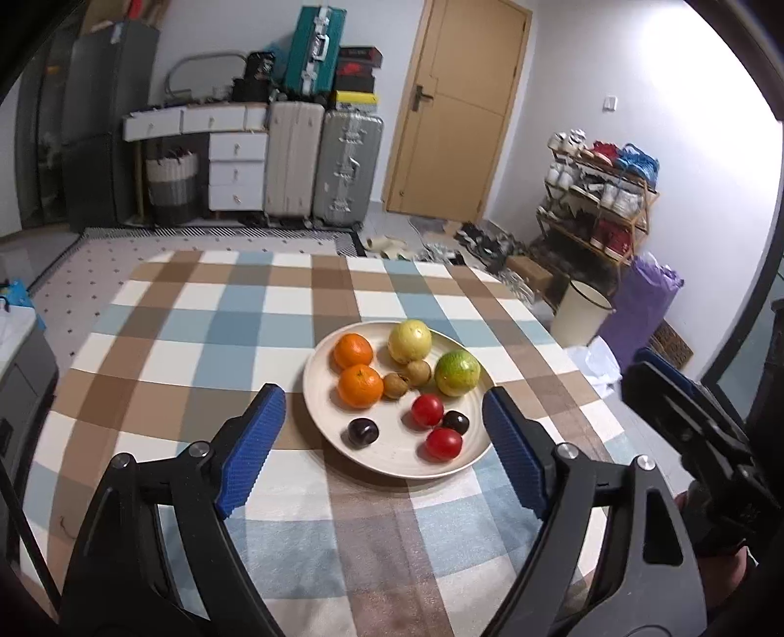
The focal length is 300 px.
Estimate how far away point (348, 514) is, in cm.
21.3
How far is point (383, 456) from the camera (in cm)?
26.5
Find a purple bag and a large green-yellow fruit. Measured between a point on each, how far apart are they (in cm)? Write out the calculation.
Purple bag: at (632, 299), depth: about 113.1 cm
Large green-yellow fruit: at (409, 343), depth: about 35.2 cm
Offset in the image plane: about 122.1 cm
Depth offset = 113.1 - 35.2 = 77.9 cm
Distance = sqrt(offset in the image plane^2 + depth offset^2) = sqrt(122.1^2 + 77.9^2) = 144.8 cm
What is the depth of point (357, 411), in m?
0.305
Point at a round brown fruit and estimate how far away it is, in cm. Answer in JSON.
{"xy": [396, 385], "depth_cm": 31.7}
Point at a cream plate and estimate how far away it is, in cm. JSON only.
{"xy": [398, 454], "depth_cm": 27.1}
